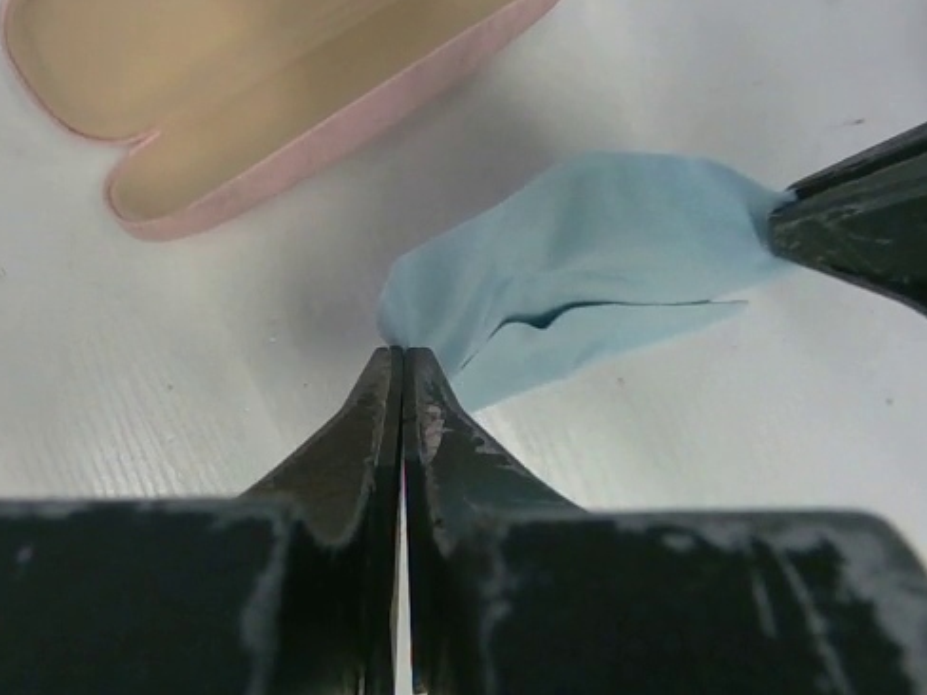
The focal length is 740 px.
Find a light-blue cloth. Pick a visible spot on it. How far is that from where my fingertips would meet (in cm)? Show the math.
Where the fingertips would meet: pixel (402, 364), depth ≈ 14.9 cm
Light-blue cloth: pixel (616, 251), depth ≈ 17.7 cm
Forward = object depth - fingertip depth = 17.7 - 14.9 = 2.8 cm
Right of the fingertips ≈ 5.1 cm
Down from the fingertips ≈ -2.3 cm
Straight-line distance = √(forward² + right² + down²) = √(2.8² + 5.1² + (-2.3)²) = 6.3 cm
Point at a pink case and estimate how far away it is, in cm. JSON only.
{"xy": [257, 14], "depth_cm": 24.4}
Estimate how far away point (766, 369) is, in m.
0.268
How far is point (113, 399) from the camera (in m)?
0.230
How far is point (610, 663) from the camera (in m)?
0.029
